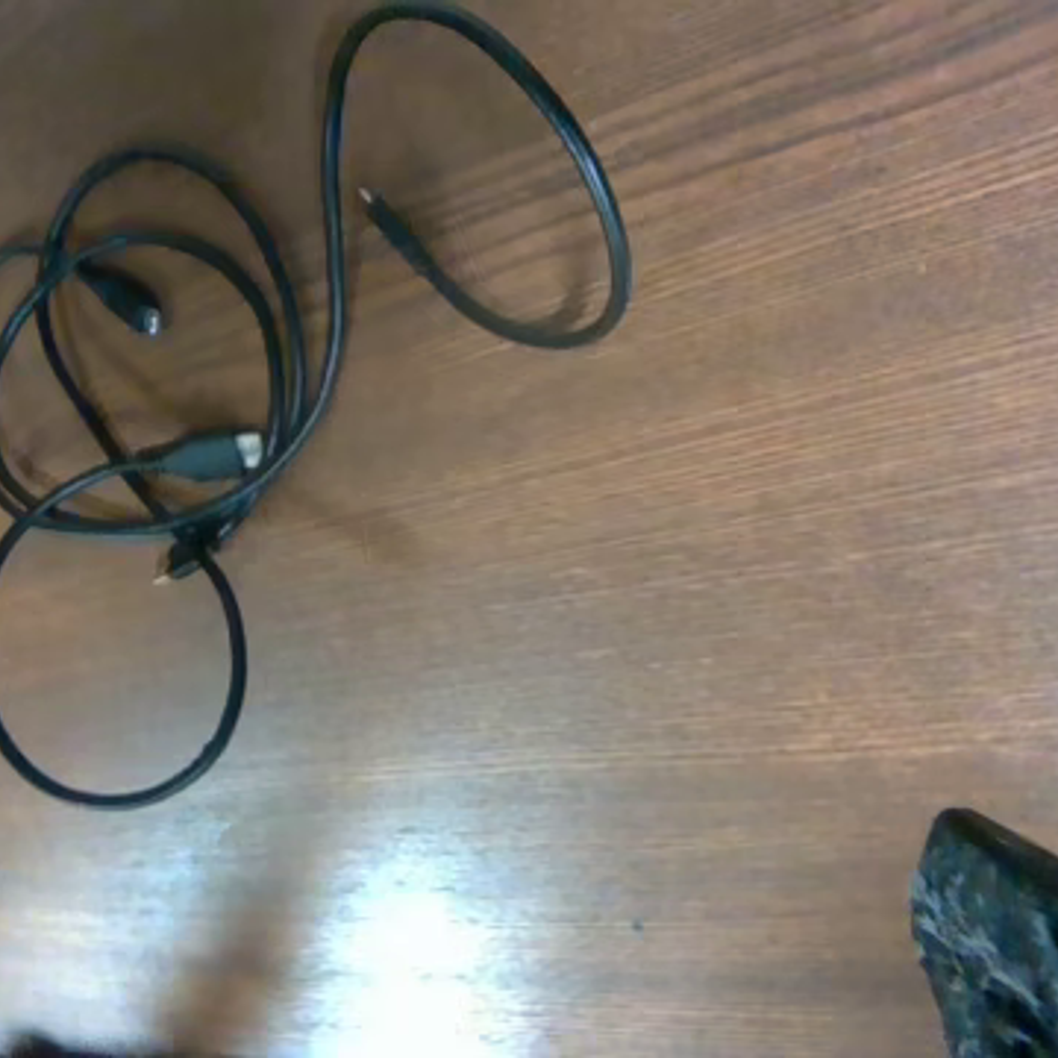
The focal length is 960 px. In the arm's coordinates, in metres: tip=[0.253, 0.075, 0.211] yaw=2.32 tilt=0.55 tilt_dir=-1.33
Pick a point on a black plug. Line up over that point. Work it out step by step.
Black plug: pixel (124, 295)
Going straight down, the gripper lands at: (803, 530)
Offset right in the picture ≈ -0.270 m
Offset up in the picture ≈ 0.077 m
Picture right, in the arm's axes = (cos(yaw), sin(yaw)) = (cos(2.32), sin(2.32)) = (-0.681, 0.732)
Picture up, in the arm's axes = (-sin(yaw), cos(yaw)) = (-0.732, -0.681)
Move = offset right × picture right + offset up × picture up = -0.270 × (-0.681, 0.732) + 0.077 × (-0.732, -0.681) = (0.128, -0.250) m
Target = tip + move = (0.253, 0.075) + (0.128, -0.250) = (0.381, -0.175) m
Length of the move = √(0.128² + (-0.250)²) = 0.281 m
Lined up before moving (within 0.02 m)? 0.281 ≥ 0.02, so no
